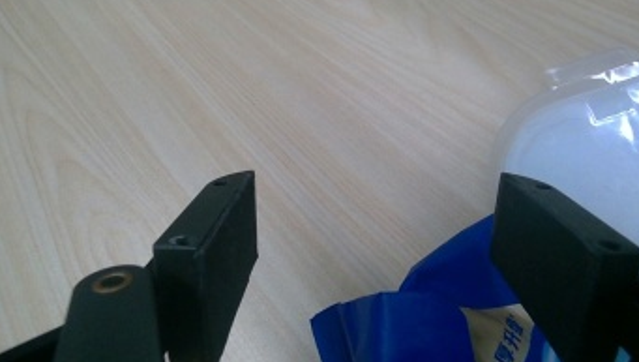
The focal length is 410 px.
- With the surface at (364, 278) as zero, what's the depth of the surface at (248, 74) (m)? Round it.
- 0.05 metres behind.
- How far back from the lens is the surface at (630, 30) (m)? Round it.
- The camera is 0.18 metres from the surface at (630, 30).
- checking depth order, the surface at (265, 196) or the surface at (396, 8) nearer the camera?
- The surface at (265, 196) is the nearer one.
